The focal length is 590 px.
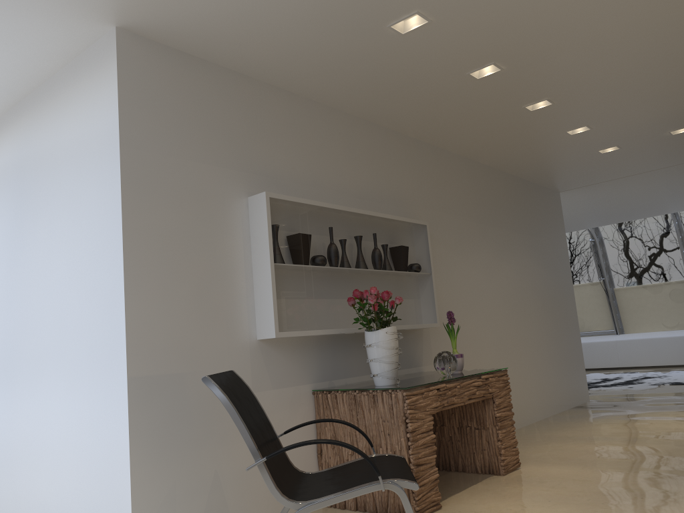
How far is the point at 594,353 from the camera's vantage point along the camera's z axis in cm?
1291

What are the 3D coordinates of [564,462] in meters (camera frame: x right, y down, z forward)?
(1.70, 1.58, 4.55)

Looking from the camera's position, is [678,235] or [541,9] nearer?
[541,9]

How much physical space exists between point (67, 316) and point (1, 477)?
1392mm

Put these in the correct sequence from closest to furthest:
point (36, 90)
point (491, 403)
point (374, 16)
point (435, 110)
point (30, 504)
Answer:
point (374, 16) → point (30, 504) → point (36, 90) → point (491, 403) → point (435, 110)

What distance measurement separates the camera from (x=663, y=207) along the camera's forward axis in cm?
1027

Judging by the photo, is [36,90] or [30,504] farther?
[36,90]

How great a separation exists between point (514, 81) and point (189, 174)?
2.56 meters

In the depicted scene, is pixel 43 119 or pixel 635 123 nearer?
pixel 43 119

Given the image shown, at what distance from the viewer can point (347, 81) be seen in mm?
4263

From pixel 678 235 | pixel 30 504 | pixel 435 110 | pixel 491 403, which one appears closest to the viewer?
pixel 30 504

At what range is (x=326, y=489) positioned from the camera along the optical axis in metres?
2.69

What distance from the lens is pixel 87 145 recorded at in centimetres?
345

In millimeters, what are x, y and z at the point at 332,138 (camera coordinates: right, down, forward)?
(-76, -923, 4635)

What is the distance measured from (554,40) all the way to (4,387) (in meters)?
4.37

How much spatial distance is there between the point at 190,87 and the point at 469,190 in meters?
3.51

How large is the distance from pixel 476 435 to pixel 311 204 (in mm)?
2123

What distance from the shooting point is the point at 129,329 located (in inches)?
121

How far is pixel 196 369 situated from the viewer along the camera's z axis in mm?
3350

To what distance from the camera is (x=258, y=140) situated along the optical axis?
4018mm

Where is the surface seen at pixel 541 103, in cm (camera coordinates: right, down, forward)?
(168, -129, 500)

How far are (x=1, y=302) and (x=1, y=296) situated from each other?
0.04 metres

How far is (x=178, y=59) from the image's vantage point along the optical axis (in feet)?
11.8
